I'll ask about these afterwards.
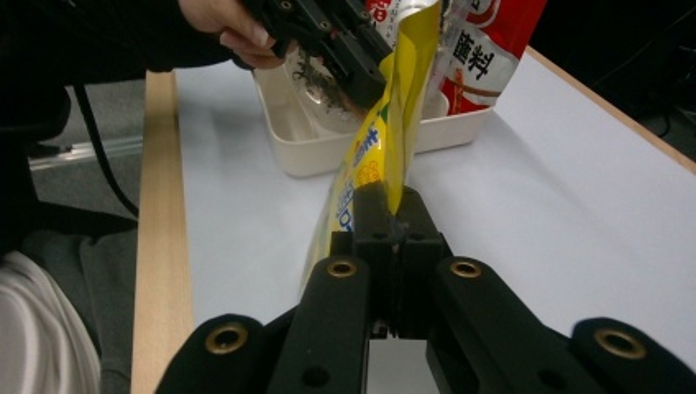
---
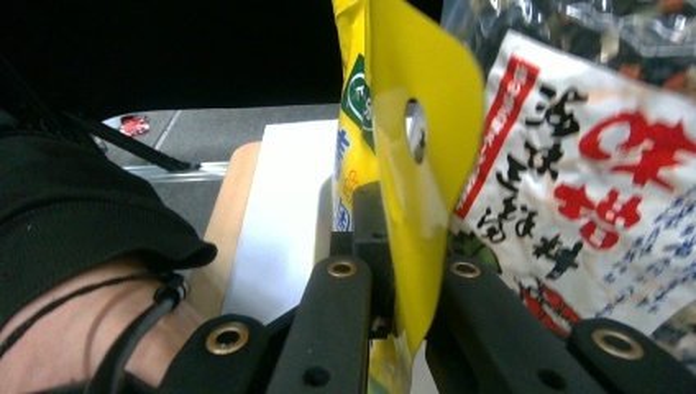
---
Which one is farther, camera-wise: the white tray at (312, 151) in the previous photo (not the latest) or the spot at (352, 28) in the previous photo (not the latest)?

The white tray at (312, 151) in the previous photo (not the latest) is further away.

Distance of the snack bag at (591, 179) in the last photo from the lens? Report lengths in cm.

12.4 centimetres from the camera.

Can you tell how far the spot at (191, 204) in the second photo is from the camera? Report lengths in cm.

The depth is 123.2 centimetres.

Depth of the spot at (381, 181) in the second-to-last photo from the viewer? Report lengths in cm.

The spot at (381, 181) in the second-to-last photo sits about 11.8 centimetres away.

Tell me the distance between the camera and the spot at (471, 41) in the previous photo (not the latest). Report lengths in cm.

32.4 centimetres from the camera.

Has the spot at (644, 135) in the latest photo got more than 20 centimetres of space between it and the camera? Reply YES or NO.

NO

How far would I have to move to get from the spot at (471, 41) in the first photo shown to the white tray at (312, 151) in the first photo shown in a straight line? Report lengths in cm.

Around 17.7 centimetres, point to point.

